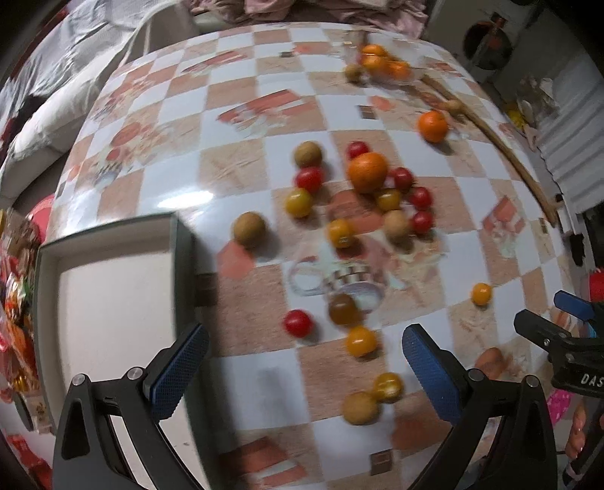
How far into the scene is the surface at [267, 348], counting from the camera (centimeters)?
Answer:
Approx. 15.7 centimeters.
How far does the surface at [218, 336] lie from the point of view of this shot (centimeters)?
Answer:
Approx. 15.7 centimeters.
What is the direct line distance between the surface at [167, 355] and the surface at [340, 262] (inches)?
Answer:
Approx. 5.3 inches.
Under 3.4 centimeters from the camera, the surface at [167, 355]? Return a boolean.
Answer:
False
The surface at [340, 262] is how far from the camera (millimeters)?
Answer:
Approx. 176 millimeters.
